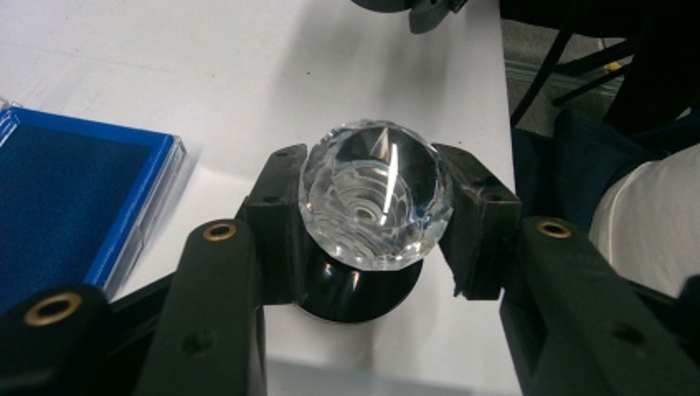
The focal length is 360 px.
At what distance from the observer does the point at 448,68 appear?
23.9cm

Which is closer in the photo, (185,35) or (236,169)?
(236,169)

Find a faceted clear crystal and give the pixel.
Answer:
(375, 177)

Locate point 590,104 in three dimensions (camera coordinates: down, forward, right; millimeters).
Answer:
(-317, 1209, 823)

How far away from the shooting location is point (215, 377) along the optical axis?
0.151 ft

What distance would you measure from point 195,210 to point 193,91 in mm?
80

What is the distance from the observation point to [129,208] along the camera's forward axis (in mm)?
157

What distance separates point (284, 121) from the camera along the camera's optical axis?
0.677 feet

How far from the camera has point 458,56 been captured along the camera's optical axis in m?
0.25

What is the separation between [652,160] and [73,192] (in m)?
0.41

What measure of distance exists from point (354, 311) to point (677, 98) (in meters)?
0.44

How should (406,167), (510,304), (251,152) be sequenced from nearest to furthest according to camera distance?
(510,304), (406,167), (251,152)

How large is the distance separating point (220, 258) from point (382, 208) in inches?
1.71

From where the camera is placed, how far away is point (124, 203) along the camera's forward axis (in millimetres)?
159

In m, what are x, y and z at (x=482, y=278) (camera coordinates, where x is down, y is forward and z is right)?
(0.019, 0.085, 0.032)

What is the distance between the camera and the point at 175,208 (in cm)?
17.5

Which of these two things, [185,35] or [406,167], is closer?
[406,167]

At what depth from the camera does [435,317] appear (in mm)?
162
